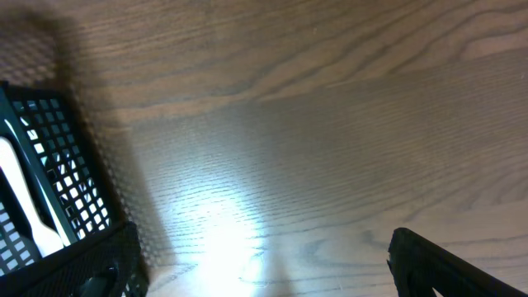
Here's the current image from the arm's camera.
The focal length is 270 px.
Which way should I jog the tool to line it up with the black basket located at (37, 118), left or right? Left.
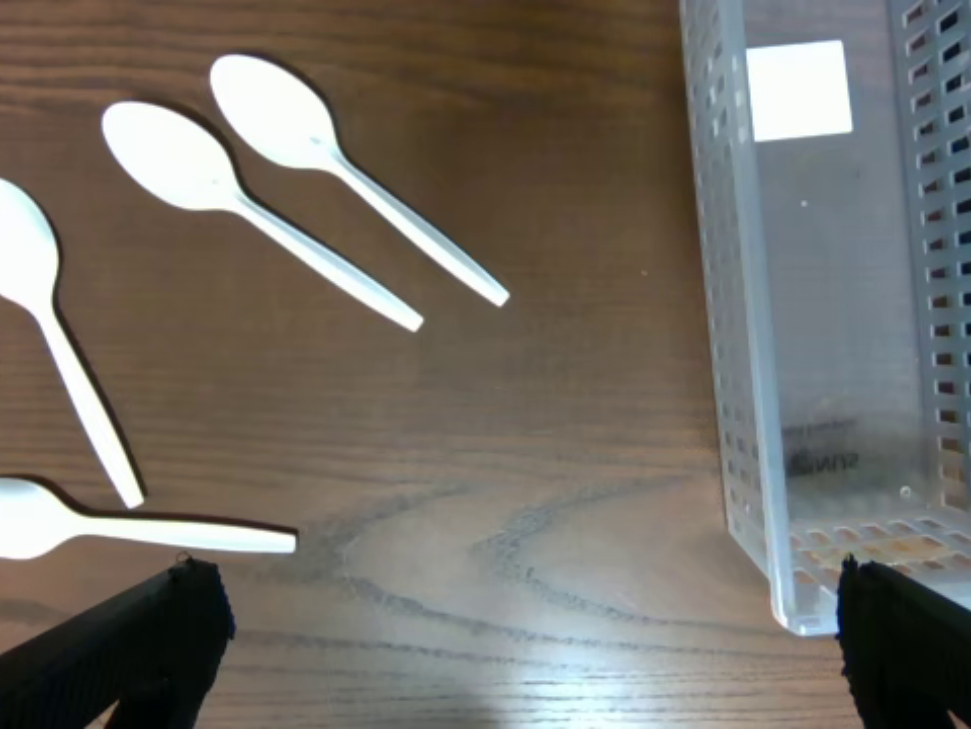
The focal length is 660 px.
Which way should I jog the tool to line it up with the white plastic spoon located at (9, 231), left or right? Left.
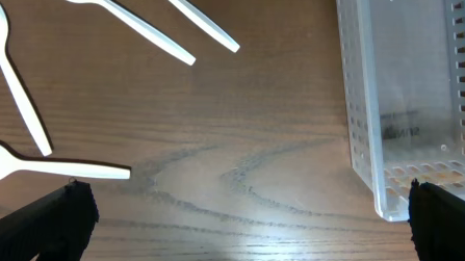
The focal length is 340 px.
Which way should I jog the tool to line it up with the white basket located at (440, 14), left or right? Right.
